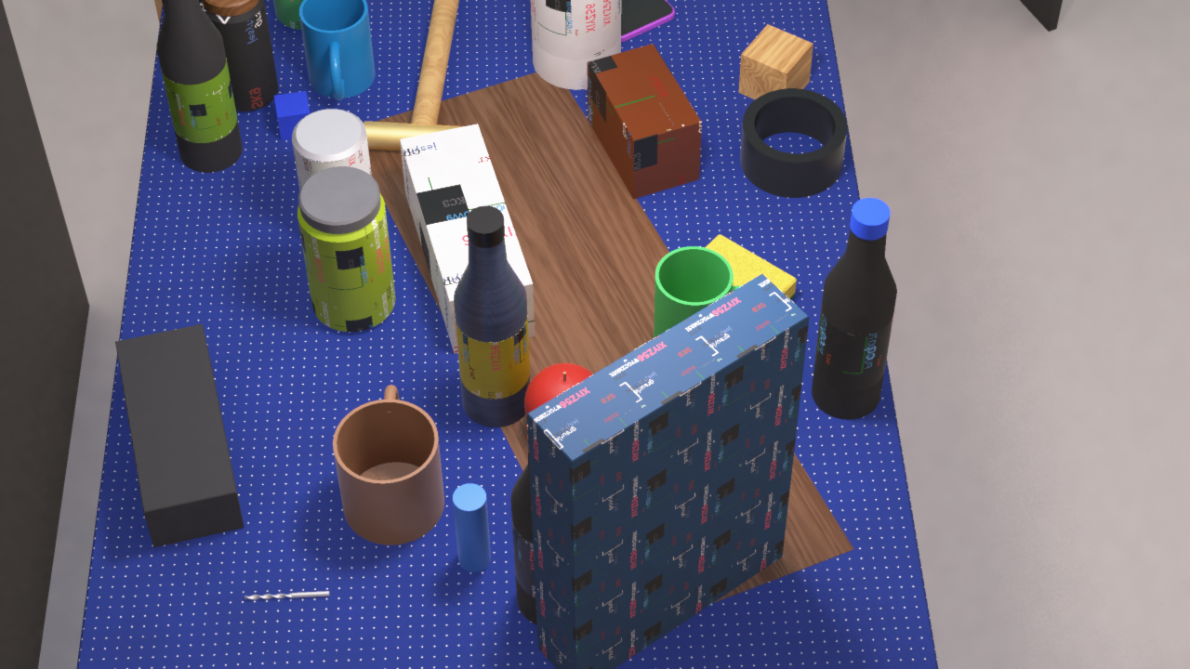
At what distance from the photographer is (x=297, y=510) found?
1.79m

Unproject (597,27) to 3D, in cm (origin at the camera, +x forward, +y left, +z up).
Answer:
(205.6, -0.2, 29.4)

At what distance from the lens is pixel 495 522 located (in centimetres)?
178.3

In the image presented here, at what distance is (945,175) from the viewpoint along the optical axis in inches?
116.62

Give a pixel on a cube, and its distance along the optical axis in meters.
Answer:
(290, 111), 2.050 meters

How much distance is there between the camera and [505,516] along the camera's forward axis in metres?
1.79

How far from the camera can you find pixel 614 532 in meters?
1.54

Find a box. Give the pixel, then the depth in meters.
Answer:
(643, 121), 1.973 meters

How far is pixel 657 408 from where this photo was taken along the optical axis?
1.47 m

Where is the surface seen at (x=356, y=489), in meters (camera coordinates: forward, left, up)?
(1.719, 0.191, -0.124)

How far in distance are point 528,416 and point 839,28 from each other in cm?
180.5

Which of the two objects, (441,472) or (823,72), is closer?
(441,472)

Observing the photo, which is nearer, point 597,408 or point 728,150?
point 597,408

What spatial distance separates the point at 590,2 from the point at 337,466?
21.91 inches

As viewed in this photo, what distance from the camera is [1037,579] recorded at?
2538 mm

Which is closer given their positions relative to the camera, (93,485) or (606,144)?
(606,144)

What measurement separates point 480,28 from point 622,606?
76.0cm

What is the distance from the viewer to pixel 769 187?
201.5 centimetres

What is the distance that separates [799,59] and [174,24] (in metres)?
0.59
